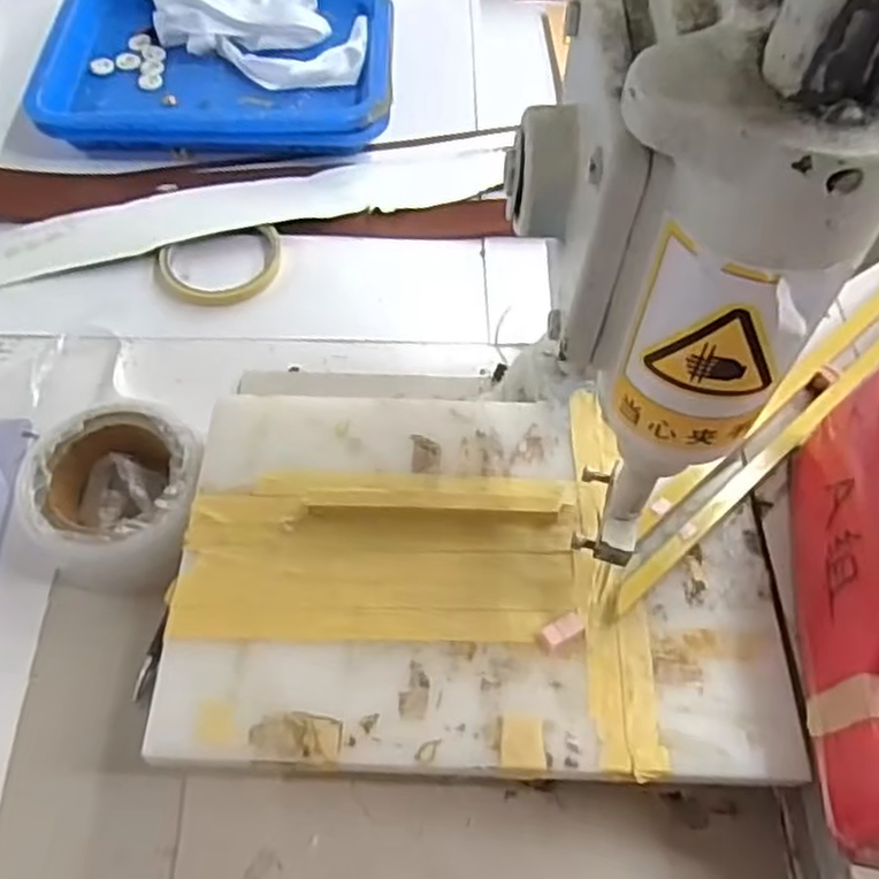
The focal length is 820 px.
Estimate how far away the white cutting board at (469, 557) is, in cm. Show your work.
Edge pixels: (168, 599), (779, 624)
Actual span ≈ 31.3 cm
Span in pixels = √((779 − 168)² + (624 − 599)²) = 612 px
Distance = focal length × actual span / span in pixels = 820 × 31.3 / 612 = 41.9 cm
